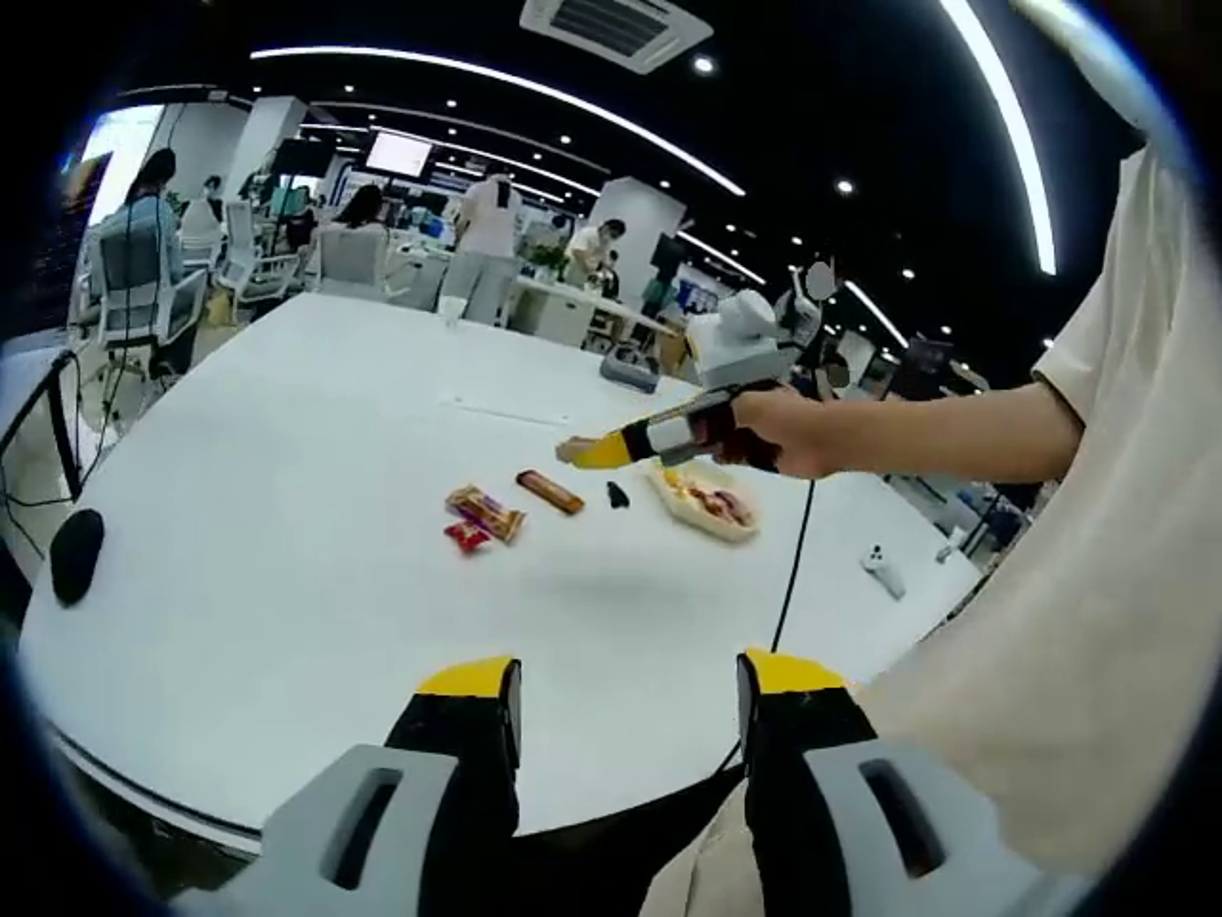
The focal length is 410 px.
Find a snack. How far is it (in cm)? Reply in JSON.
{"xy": [569, 505], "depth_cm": 46.2}
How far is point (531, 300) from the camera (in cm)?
283.0
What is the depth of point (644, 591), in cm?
39.9
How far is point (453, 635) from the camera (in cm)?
26.0
